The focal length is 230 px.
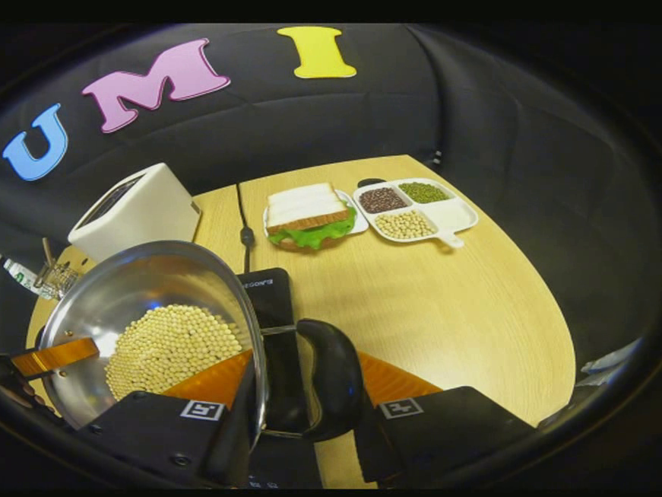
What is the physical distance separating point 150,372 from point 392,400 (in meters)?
0.213

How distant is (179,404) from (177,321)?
0.521 ft

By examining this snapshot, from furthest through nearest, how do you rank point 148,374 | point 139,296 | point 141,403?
point 139,296
point 148,374
point 141,403

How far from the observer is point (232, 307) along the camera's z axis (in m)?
0.172

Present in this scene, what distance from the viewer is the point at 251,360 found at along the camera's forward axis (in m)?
0.109

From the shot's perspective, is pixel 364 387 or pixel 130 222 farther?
pixel 130 222

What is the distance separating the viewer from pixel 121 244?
19.1 centimetres

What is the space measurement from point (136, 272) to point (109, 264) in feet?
0.121

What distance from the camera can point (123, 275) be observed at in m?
0.164

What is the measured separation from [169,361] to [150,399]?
0.436ft

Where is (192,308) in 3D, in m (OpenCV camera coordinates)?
(-0.134, 0.064, 0.188)

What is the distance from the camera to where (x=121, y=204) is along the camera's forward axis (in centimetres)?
17.7

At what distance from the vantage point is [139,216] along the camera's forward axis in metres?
0.207

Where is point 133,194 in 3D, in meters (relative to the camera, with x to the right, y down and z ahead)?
(-0.239, -0.090, 0.196)

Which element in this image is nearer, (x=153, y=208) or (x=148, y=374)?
(x=148, y=374)

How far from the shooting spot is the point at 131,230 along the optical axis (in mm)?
195

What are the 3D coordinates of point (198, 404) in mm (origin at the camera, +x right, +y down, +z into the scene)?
(-47, 64, 54)

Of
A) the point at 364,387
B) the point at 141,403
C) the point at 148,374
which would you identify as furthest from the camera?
the point at 148,374

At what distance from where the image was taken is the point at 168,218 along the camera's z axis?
27.6cm

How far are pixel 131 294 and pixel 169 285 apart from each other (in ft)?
0.195

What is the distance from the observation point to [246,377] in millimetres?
89

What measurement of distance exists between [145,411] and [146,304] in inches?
7.88

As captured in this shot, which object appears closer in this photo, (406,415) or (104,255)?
(406,415)
